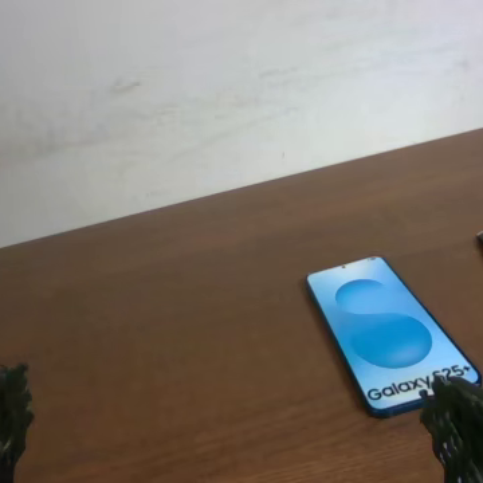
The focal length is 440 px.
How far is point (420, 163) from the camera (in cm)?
57.8
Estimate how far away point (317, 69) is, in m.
0.568
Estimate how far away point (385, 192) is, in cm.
52.8
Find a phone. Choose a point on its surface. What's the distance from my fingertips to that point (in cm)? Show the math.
Where the fingertips would meet: pixel (232, 396), depth ~ 9.5 cm
Phone: pixel (401, 353), depth ~ 30.5 cm
Forward = object depth - fingertip depth = 30.5 - 9.5 = 21.0 cm
Right of the fingertips ~ 11.7 cm
Down from the fingertips ~ 4.4 cm
Total distance = sqrt(forward**2 + right**2 + down**2) = sqrt(21.0**2 + 11.7**2 + 4.4**2) = 24.4 cm
